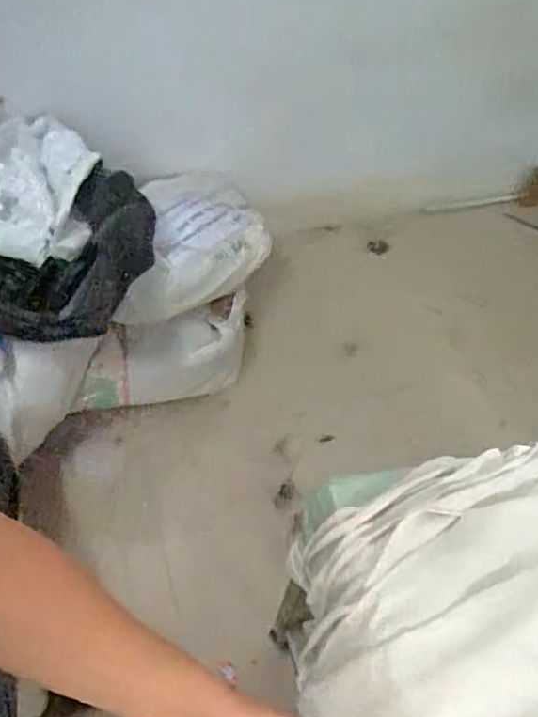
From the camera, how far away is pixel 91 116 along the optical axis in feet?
5.031

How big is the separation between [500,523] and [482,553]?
0.139 feet

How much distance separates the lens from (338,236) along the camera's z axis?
5.804 ft

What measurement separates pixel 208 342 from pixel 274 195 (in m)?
0.592

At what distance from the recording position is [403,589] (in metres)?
0.527

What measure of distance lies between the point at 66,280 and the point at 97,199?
0.706ft

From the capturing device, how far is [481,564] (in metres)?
0.565

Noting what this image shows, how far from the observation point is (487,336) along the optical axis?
1.868m

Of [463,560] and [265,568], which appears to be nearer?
[463,560]

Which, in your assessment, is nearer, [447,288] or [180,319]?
[180,319]

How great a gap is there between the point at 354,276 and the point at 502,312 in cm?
44.6

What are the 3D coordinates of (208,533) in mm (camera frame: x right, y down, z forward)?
(-143, 413, 1515)

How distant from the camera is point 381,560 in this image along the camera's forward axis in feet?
1.767

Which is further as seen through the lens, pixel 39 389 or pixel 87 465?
pixel 87 465

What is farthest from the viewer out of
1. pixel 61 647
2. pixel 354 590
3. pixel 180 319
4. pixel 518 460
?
pixel 180 319

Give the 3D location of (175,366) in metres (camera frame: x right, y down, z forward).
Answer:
(-0.200, 0.016, 1.370)

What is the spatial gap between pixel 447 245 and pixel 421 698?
1465mm

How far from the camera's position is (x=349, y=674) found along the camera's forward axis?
0.525 meters

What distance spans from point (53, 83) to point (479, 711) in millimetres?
1511

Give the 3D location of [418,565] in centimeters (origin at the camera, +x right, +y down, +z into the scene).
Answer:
(12.6, 17.5, 54.6)

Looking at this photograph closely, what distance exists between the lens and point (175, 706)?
0.450 m

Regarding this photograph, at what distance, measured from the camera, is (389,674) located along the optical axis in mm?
508

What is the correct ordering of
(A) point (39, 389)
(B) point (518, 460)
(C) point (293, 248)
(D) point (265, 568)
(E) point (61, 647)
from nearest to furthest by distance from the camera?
1. (E) point (61, 647)
2. (B) point (518, 460)
3. (A) point (39, 389)
4. (D) point (265, 568)
5. (C) point (293, 248)
